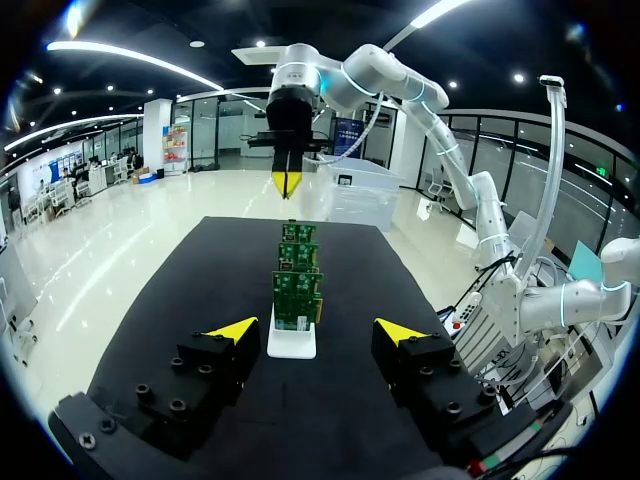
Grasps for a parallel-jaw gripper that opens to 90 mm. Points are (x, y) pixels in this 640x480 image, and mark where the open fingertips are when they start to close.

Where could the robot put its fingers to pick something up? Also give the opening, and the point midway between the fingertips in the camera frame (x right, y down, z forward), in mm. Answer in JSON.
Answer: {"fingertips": [[268, 290], [324, 291]], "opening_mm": 77, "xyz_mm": [-34, 64, 277]}

